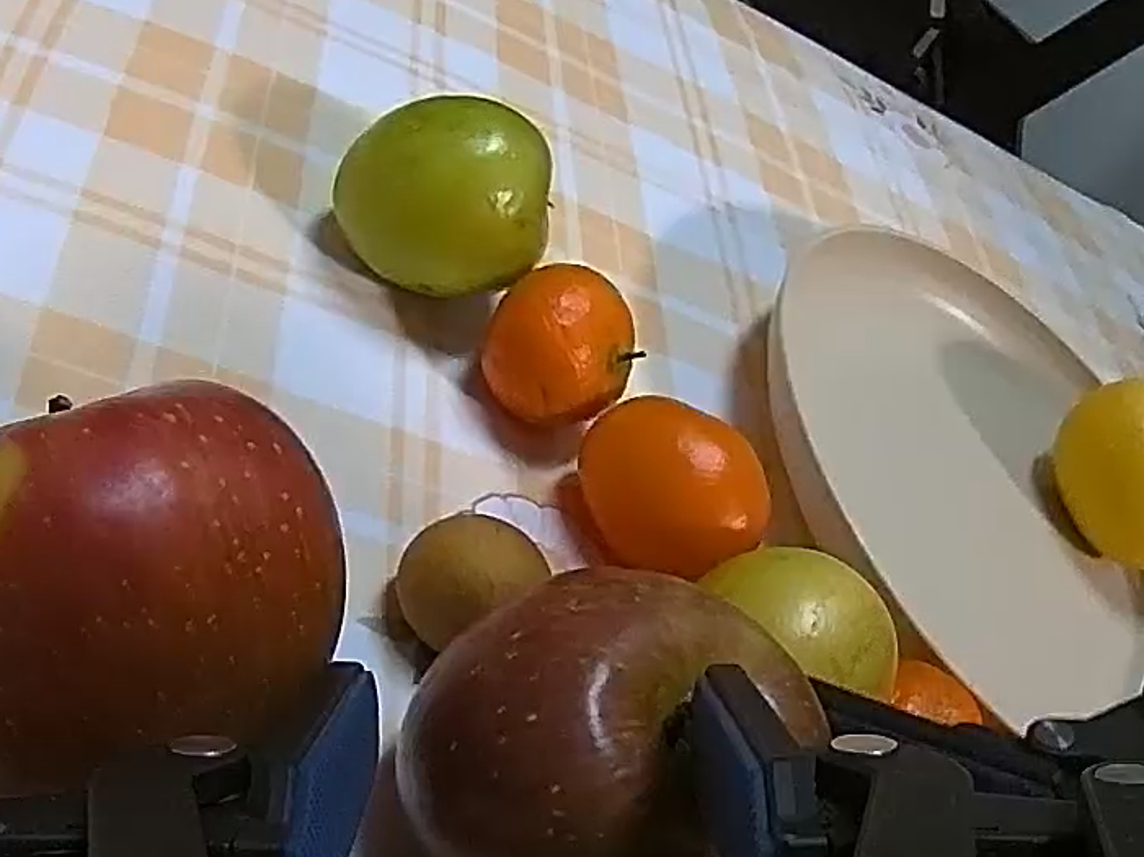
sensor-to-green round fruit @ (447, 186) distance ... 25.1 cm
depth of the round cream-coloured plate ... 36.5 cm
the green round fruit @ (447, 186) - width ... 4.6 cm
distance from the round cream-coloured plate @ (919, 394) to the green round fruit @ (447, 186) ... 18.4 cm
